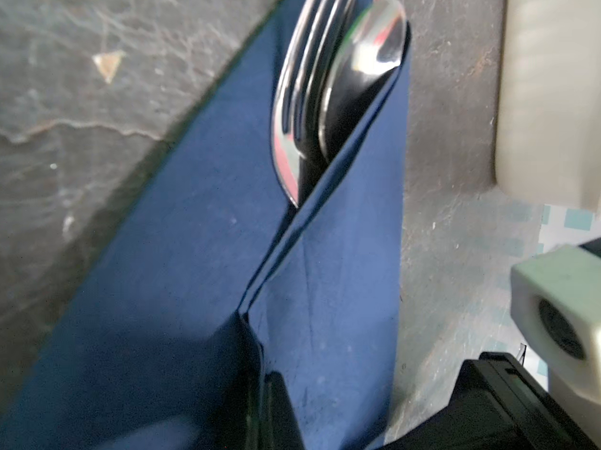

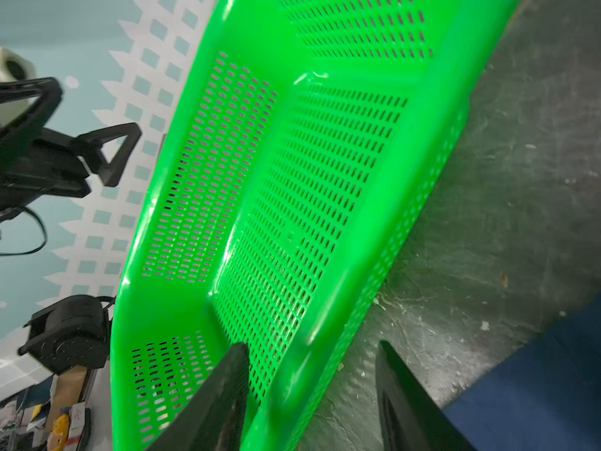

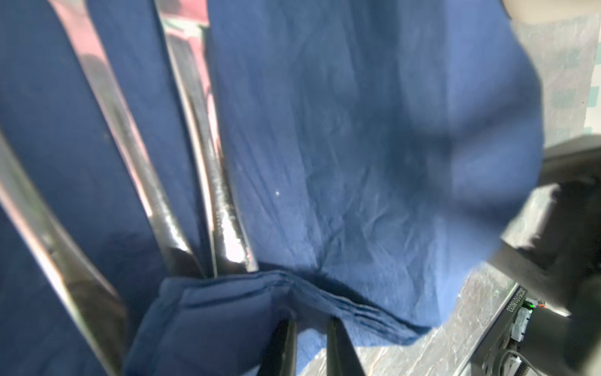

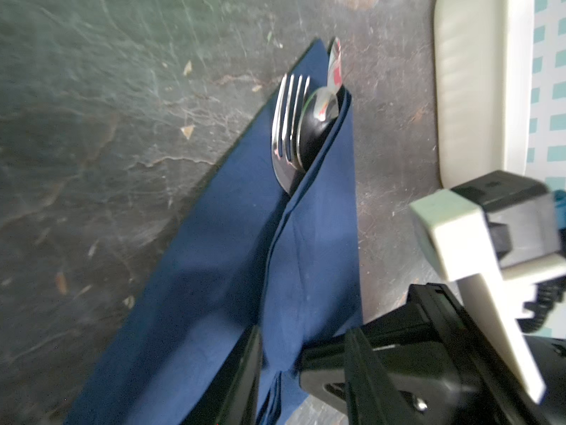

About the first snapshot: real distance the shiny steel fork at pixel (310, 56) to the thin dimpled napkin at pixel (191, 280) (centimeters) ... 6.6
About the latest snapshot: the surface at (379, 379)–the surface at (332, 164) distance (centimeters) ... 10.5
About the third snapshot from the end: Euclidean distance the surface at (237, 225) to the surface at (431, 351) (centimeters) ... 23.6
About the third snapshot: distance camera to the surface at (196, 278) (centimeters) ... 7.5
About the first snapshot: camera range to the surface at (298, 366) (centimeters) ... 11.0
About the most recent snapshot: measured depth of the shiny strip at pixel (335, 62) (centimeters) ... 15.2
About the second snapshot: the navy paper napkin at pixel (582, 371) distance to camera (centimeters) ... 10.4
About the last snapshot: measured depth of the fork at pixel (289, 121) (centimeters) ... 13.1
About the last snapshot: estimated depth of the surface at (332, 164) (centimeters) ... 14.3
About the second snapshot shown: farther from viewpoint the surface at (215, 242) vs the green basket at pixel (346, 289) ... surface at (215, 242)
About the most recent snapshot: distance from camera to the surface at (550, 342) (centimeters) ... 12.4
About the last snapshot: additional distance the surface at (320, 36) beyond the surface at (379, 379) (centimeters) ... 7.8
